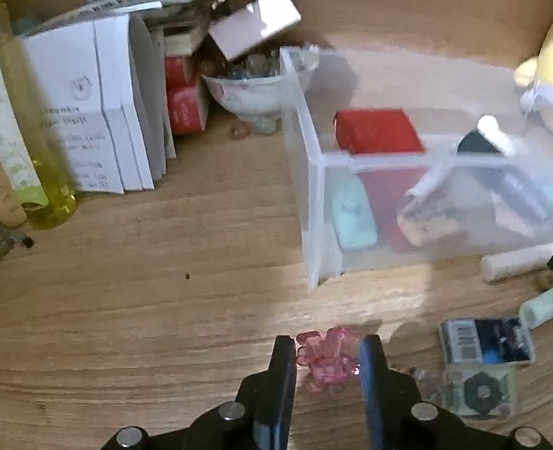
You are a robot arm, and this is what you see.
<question>From where this photo was taken, how far away is the spot at pixel (198, 117)? Answer in inches. Answer in JSON.</question>
<answer>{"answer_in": 10.7}</answer>
<question>How far away from the viewer does the spot at pixel (307, 137) sit? Answer in inches. Answer in JSON.</question>
<answer>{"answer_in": 5.3}</answer>
<question>What depth would a depth sensor at the camera report for the wooden desk at pixel (135, 324)? Answer in inches. Answer in JSON.</question>
<answer>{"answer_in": 6.5}</answer>
<question>Which is at a greater distance from the camera, the spot at pixel (59, 269) or the translucent bin at pixel (312, 211)? Answer in JSON.</question>
<answer>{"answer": "spot at pixel (59, 269)"}</answer>
<question>Which is the more faraway one, the spot at pixel (219, 180) or the spot at pixel (120, 357)? Answer in JSON.</question>
<answer>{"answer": "spot at pixel (219, 180)"}</answer>
<question>Does the spot at pixel (454, 347) appear deeper in the image than the spot at pixel (405, 301)? Answer in JSON.</question>
<answer>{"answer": false}</answer>
